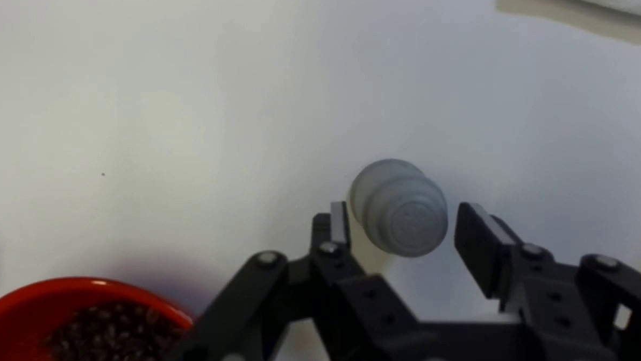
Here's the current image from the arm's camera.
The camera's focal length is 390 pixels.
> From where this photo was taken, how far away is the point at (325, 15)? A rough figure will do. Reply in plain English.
I'd estimate 225 mm.
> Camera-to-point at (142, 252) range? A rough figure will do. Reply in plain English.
About 246 mm from the camera.
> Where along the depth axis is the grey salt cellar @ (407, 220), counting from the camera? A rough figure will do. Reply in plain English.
Roughly 158 mm from the viewpoint.
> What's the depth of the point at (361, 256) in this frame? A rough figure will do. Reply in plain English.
Looks like 236 mm.
